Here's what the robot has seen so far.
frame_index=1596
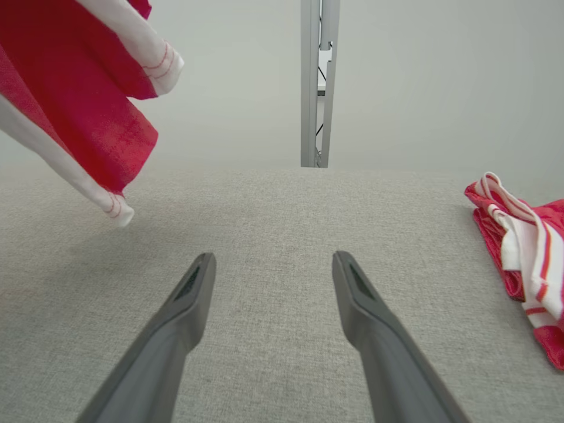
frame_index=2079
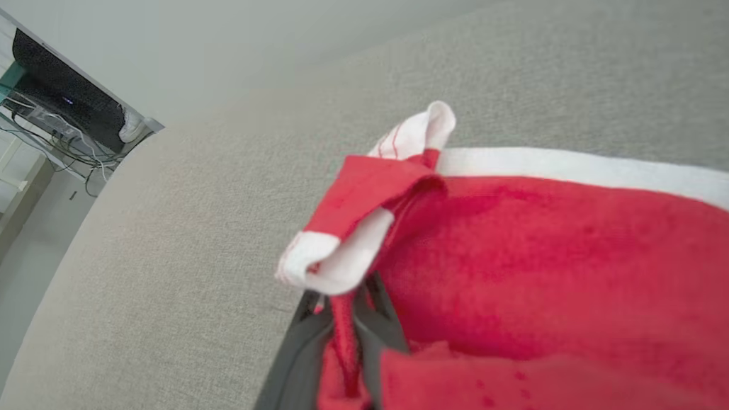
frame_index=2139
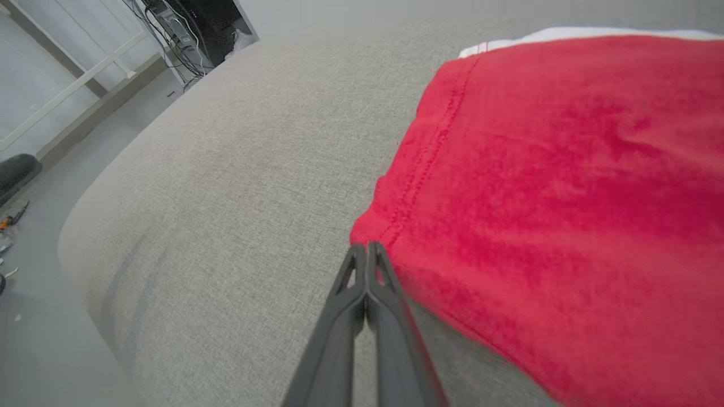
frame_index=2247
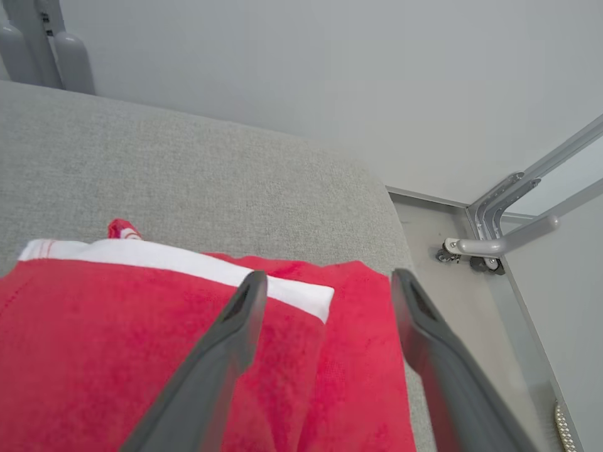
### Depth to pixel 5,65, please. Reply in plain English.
Roughly 0.455 m.

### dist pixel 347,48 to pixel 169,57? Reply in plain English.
About 0.278 m.

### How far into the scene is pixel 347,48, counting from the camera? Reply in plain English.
0.484 m from the camera.

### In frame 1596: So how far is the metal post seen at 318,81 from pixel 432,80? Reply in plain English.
Best guess: 0.217 m.

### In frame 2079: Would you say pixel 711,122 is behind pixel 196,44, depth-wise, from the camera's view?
Nope.

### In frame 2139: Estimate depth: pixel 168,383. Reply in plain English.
It's 0.156 m away.

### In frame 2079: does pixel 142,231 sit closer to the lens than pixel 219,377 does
Nope.

